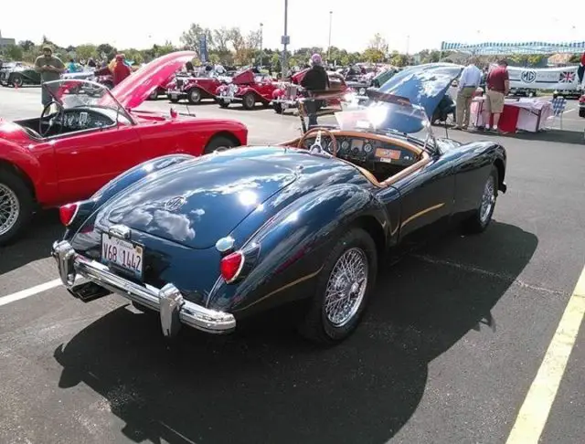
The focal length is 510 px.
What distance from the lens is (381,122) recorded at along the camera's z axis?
14.2 feet

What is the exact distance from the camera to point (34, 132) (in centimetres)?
493

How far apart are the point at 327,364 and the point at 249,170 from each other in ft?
4.20

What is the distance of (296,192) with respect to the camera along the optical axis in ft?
9.59

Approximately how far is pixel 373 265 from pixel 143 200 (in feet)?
4.76

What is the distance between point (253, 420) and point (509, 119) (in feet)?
40.5

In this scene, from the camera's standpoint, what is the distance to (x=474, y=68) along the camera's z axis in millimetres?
12219

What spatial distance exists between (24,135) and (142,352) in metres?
2.93

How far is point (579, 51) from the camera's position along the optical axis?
23609 millimetres

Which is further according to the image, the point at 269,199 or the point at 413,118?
the point at 413,118

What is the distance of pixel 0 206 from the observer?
457cm

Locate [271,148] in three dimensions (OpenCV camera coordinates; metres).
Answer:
(-0.16, -0.54, 3.78)

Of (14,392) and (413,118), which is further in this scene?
(413,118)

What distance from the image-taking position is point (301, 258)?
2.59 meters

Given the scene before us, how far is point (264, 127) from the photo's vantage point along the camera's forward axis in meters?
13.0

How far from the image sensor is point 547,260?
14.6 feet

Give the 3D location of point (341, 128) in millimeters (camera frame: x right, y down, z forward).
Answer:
(417, -799, 4363)

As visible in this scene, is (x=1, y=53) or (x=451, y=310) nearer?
(x=451, y=310)

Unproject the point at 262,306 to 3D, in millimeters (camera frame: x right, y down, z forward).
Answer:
(-145, 411, 2488)

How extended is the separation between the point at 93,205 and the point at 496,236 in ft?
12.2

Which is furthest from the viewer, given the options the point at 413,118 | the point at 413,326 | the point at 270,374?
the point at 413,118

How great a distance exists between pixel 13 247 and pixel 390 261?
334cm

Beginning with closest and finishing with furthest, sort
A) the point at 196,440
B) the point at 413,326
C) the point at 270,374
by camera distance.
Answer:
the point at 196,440
the point at 270,374
the point at 413,326
